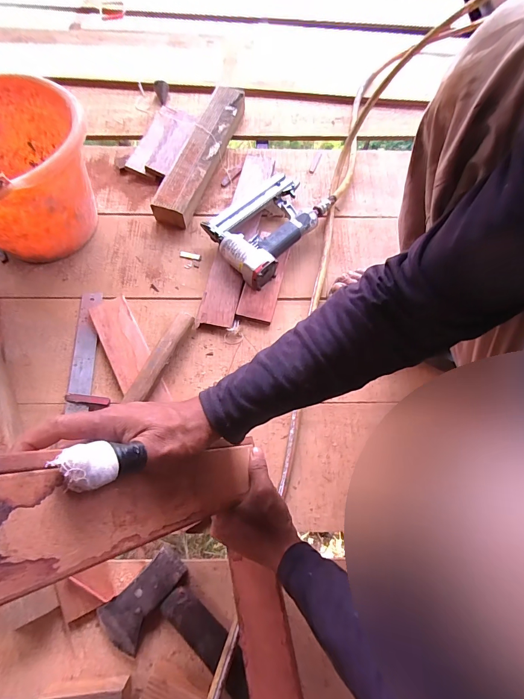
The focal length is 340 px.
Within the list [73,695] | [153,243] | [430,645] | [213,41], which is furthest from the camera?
[213,41]

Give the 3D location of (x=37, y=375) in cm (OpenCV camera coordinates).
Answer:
(-38.1, 4.4, 57.5)

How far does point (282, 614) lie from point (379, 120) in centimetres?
99.8

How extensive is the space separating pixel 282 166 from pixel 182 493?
71.4cm

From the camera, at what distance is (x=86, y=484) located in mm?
211

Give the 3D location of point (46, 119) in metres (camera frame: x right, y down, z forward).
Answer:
(-0.382, -0.407, 0.604)

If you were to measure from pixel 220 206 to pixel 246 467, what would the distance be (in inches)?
21.31

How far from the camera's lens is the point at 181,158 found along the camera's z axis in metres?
0.704

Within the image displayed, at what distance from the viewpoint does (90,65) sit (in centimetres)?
98.3

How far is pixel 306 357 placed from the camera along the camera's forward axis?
315 millimetres

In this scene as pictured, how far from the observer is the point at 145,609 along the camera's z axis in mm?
438

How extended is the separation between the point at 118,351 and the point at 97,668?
0.433 meters

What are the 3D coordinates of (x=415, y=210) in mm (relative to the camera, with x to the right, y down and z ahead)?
(163, -148, 359)

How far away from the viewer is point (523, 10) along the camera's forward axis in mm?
205

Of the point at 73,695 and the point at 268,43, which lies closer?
the point at 73,695

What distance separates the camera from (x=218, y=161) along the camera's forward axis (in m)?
0.733

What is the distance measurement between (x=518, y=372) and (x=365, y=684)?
267 millimetres

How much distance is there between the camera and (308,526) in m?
0.496

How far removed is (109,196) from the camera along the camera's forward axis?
2.382ft

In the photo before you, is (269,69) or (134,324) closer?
(134,324)

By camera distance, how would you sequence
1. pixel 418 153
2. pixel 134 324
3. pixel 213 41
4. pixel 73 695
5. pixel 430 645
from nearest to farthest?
pixel 430 645 < pixel 418 153 < pixel 73 695 < pixel 134 324 < pixel 213 41

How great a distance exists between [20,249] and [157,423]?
533 millimetres

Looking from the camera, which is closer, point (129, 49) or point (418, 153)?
point (418, 153)
